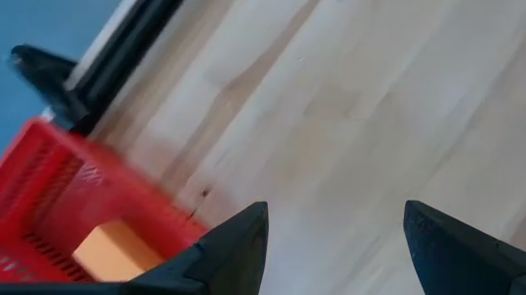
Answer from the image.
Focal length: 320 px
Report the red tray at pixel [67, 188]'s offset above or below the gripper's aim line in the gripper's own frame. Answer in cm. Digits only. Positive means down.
5.6
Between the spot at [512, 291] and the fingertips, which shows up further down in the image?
the spot at [512, 291]
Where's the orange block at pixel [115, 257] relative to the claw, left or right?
left
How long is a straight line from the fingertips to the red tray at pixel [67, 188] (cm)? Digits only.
26.7
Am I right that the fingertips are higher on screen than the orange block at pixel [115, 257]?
yes
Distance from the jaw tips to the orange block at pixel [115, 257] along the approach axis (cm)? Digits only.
10.1
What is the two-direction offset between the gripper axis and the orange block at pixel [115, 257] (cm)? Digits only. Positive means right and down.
(-15.7, 9.2)
